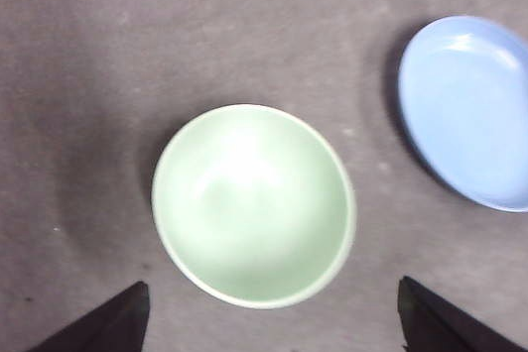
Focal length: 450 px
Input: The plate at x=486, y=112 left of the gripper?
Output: nope
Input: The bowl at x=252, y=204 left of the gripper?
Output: yep
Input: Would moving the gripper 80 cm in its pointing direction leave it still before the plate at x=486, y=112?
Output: nope
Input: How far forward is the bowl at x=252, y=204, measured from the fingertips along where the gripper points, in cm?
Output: 21.2 cm
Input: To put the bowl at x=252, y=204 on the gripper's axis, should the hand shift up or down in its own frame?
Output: down
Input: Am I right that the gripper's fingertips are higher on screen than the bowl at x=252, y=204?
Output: nope
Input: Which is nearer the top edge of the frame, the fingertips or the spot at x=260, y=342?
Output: the fingertips
